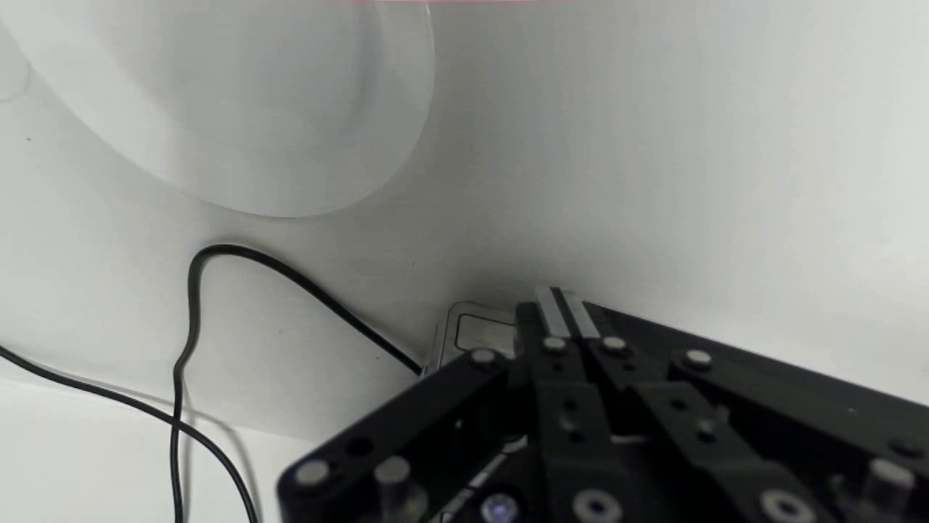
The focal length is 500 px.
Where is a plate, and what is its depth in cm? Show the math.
Position in the image: (290, 171)
Endpoints: (69, 108), (429, 108)
Apparent span = 429 - 69 = 360 px
Physical span ≈ 18.0 cm
Depth = focal length * physical span / apparent span = 500 * 18.0 / 360 = 25.0 cm
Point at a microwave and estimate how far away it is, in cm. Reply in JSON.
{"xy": [484, 332], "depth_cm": 30.6}
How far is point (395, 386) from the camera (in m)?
0.436
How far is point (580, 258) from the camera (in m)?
0.302
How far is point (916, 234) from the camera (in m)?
0.263
